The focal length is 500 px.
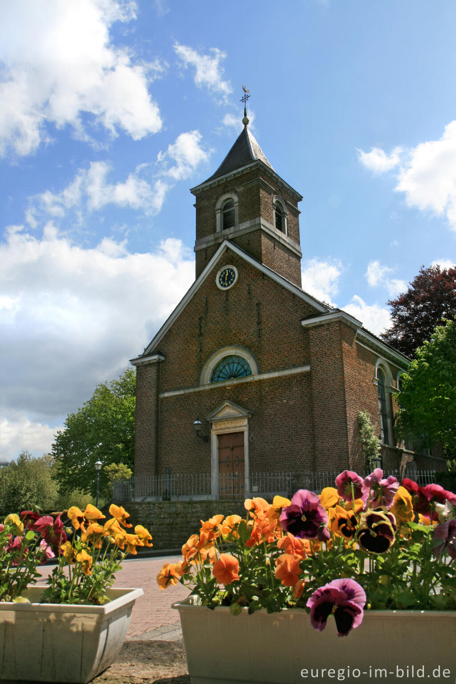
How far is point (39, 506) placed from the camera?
36531 millimetres

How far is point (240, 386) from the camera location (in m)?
18.9

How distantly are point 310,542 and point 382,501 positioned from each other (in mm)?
512

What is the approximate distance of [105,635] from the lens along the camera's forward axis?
11.0 ft

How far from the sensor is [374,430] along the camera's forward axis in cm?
1719

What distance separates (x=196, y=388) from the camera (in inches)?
791

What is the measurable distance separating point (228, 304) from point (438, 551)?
58.9 ft

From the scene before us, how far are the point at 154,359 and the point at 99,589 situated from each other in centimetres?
1823

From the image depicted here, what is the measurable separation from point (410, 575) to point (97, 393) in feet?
134

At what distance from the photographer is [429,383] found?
1828 cm

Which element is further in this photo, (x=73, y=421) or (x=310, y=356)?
(x=73, y=421)

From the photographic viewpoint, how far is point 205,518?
15008 mm

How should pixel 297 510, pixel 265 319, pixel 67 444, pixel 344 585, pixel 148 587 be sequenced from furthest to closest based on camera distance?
pixel 67 444 → pixel 265 319 → pixel 148 587 → pixel 297 510 → pixel 344 585

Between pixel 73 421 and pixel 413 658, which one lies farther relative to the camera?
pixel 73 421

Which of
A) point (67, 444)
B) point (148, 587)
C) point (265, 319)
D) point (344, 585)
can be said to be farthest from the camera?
point (67, 444)

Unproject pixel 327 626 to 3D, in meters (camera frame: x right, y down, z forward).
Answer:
(0.54, 1.55, 2.72)

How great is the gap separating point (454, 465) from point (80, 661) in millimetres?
25962

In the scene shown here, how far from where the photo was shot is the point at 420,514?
3.08 meters

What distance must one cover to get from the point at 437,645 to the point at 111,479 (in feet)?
105

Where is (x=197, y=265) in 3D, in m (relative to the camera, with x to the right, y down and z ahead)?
(-1.46, -3.61, 23.39)

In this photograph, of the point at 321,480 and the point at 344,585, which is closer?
the point at 344,585

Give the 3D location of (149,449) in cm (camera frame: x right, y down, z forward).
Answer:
(-322, 445, 2050)

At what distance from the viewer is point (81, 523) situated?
153 inches
